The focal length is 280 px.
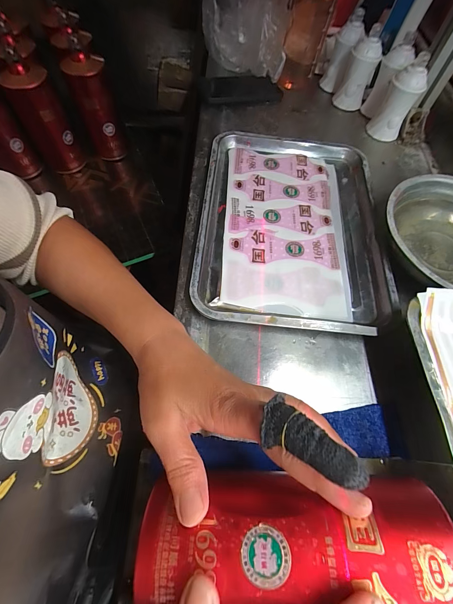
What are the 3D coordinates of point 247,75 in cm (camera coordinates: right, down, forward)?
(4.5, -47.9, 58.4)

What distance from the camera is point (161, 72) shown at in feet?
2.442

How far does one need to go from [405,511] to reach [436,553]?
22 millimetres

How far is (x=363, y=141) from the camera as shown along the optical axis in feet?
1.770

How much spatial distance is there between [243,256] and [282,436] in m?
0.266

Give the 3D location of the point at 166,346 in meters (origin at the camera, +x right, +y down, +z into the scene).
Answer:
(-0.047, 0.034, 0.216)

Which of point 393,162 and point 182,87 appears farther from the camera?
point 182,87

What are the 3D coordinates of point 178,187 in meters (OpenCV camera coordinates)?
(-0.211, -0.501, 1.211)

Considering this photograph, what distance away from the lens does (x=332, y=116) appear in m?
0.578

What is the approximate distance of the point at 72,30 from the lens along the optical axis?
54.9cm

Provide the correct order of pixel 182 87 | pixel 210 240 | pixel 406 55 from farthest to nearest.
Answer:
pixel 182 87 → pixel 406 55 → pixel 210 240

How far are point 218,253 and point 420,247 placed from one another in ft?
0.952

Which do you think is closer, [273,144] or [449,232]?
[449,232]

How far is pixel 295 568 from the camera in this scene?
0.471ft

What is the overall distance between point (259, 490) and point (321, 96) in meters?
0.725

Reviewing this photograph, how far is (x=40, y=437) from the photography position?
0.191 metres

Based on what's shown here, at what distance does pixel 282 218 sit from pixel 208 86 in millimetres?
460

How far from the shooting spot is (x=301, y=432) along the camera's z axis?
14.5cm

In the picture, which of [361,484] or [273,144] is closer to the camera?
[361,484]

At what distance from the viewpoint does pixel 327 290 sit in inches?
14.22

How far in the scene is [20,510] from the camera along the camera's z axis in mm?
172

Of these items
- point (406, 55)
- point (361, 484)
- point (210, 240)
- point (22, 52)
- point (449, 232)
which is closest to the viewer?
point (361, 484)

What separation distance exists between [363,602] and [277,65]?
28.95 inches
